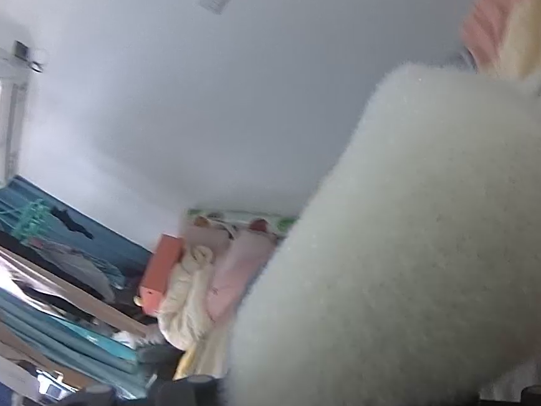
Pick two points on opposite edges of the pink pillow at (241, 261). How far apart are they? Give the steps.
Physical span ≈ 42.2 cm
Endpoints: (206, 310), (262, 233)
Apparent span = √((262 − 206)² + (310 − 233)²) = 95 px
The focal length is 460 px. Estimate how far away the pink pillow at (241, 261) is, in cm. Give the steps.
Distance = focal length × physical span ÷ apparent span = 460 × 42.2 ÷ 95 = 204.3 cm
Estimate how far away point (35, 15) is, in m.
1.581
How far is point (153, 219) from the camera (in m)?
2.377
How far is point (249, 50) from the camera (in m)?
1.620
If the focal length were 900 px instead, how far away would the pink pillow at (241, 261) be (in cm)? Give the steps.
Distance = focal length × physical span ÷ apparent span = 900 × 42.2 ÷ 95 = 399.8 cm
